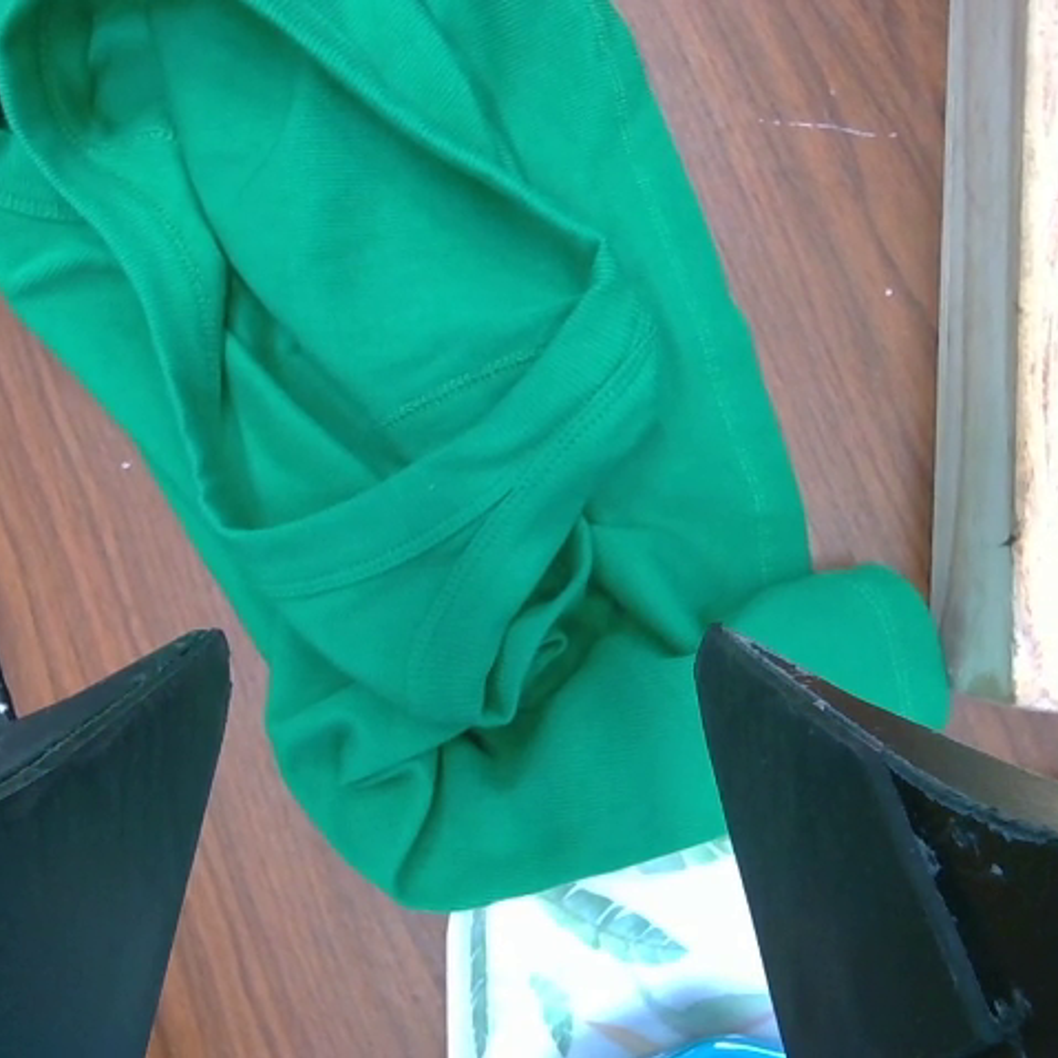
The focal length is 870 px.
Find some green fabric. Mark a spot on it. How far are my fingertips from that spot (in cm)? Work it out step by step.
Where the fingertips would meet: at (459, 648), depth ≈ 14.9 cm
Green fabric: at (374, 259), depth ≈ 26.3 cm
Forward = object depth - fingertip depth = 26.3 - 14.9 = 11.4 cm
Right of the fingertips ≈ -2.7 cm
Down from the fingertips ≈ -10.4 cm
Total distance = sqrt(forward^2 + right^2 + down^2) = sqrt(11.4^2 + (-2.7)^2 + (-10.4)^2) = 15.7 cm
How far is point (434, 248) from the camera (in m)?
0.261
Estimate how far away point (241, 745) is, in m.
0.303
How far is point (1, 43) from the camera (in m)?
0.254
